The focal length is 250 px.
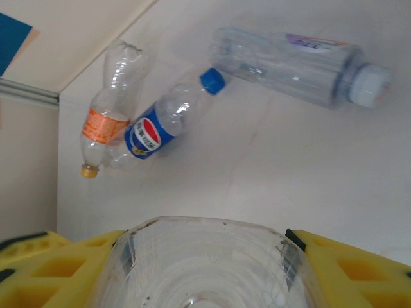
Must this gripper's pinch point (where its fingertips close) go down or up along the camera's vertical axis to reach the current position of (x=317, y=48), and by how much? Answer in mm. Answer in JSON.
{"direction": "up", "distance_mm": 124}

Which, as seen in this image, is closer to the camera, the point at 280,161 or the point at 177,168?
the point at 280,161

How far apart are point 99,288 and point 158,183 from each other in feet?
1.108

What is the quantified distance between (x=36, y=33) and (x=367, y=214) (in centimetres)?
67.7

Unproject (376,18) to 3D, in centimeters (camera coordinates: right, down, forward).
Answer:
(15.9, -12.5, 23.1)

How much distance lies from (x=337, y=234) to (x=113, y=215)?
0.389m

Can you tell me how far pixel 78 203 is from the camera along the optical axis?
0.577 m

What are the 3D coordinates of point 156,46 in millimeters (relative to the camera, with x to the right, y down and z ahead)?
(-84, -191, 447)

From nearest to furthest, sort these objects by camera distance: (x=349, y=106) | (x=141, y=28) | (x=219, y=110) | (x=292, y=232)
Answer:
(x=292, y=232)
(x=349, y=106)
(x=219, y=110)
(x=141, y=28)

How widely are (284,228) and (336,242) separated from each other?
7.70 inches

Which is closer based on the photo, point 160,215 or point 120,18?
point 160,215

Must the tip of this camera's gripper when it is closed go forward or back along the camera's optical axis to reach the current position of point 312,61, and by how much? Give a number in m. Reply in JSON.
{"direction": "forward", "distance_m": 0.121}

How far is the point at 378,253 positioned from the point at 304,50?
0.605ft

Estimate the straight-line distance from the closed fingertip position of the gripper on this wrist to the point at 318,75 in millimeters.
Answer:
183

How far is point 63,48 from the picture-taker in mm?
591

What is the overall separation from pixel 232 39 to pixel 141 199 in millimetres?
289

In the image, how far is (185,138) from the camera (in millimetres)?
375

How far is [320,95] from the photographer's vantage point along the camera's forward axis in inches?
8.64

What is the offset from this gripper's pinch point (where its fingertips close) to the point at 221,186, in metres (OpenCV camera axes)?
(0.021, 0.008, 0.229)

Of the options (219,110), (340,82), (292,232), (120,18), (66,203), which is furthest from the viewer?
(66,203)

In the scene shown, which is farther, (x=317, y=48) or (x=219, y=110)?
(x=219, y=110)

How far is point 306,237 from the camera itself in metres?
0.084

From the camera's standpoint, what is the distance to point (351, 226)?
0.740ft

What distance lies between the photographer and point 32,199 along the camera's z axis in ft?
2.261

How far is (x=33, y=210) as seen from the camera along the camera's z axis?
0.683 metres

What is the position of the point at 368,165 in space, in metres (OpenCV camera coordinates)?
(0.146, 0.011, 0.222)

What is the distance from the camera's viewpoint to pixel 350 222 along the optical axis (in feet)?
0.743
